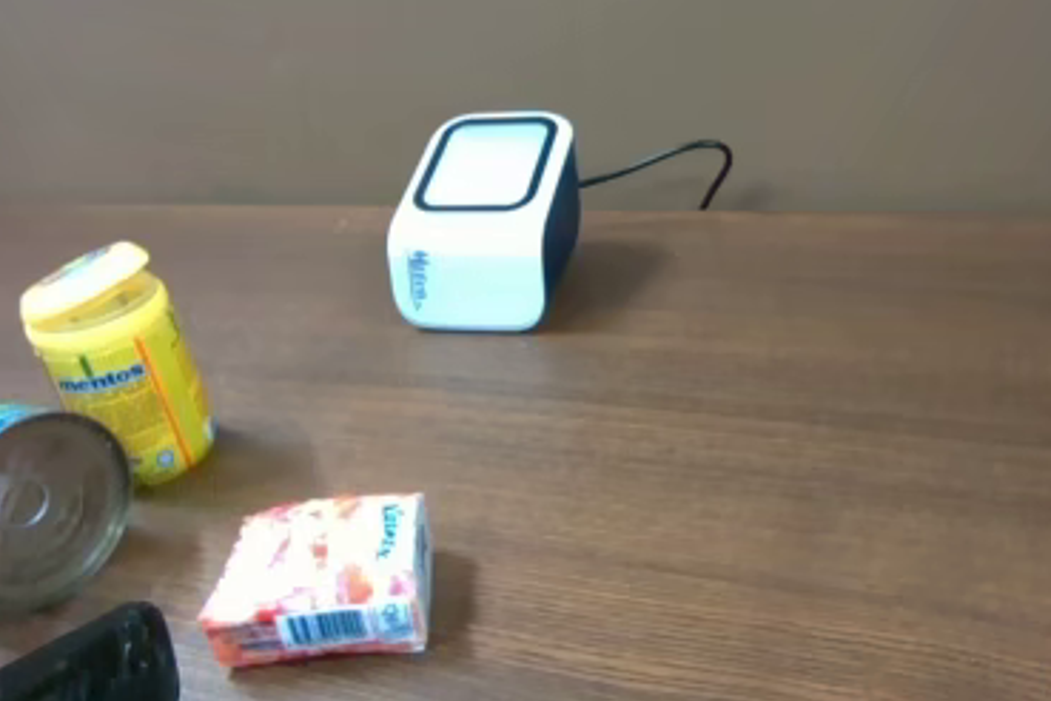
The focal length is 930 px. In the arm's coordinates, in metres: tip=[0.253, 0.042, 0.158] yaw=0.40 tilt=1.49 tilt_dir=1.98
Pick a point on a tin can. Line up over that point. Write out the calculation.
Tin can: at (12, 483)
Going straight down, the gripper lands: below the image
Offset right in the image ≈ -0.237 m
Offset up in the image ≈ 0.196 m
Image right, in the arm's axes = (cos(yaw), sin(yaw)) = (cos(0.40), sin(0.40)) = (0.921, 0.389)
Image up, in the arm's axes = (-sin(yaw), cos(yaw)) = (-0.389, 0.921)
Move = offset right × image right + offset up × image up = -0.237 × (0.921, 0.389) + 0.196 × (-0.389, 0.921) = (-0.295, 0.088) m
New position = tip + move = (0.253, 0.042) + (-0.295, 0.088) = (-0.042, 0.130) m
Length of the move = √((-0.295)² + 0.088²) = 0.308 m
Lined up to begin with (within 0.02 m)? 0.308 ≥ 0.02, so no
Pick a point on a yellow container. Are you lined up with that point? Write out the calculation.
Yellow container: at (101, 323)
Going straight down, the gripper lands: below the image
Offset right in the image ≈ -0.228 m
Offset up in the image ≈ 0.264 m
Image right, in the arm's axes = (cos(yaw), sin(yaw)) = (cos(0.40), sin(0.40)) = (0.921, 0.389)
Image up, in the arm's axes = (-sin(yaw), cos(yaw)) = (-0.389, 0.921)
Move = offset right × image right + offset up × image up = -0.228 × (0.921, 0.389) + 0.264 × (-0.389, 0.921) = (-0.313, 0.154) m
New position = tip + move = (0.253, 0.042) + (-0.313, 0.154) = (-0.060, 0.196) m
Length of the move = √((-0.313)² + 0.154²) = 0.349 m
Lined up (within 0.02 m)? 0.349 ≥ 0.02, so no
